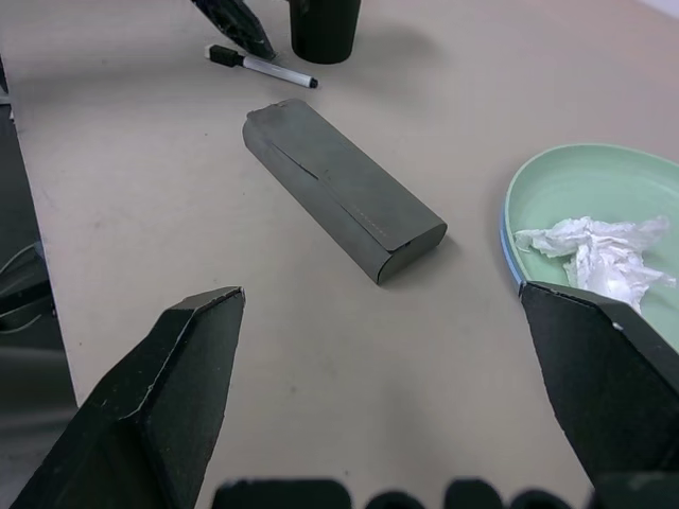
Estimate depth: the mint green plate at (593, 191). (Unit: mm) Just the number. 299
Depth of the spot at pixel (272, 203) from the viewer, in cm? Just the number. 28.0
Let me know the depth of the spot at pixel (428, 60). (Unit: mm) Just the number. 412
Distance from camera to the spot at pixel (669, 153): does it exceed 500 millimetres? nope
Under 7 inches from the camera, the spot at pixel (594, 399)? yep
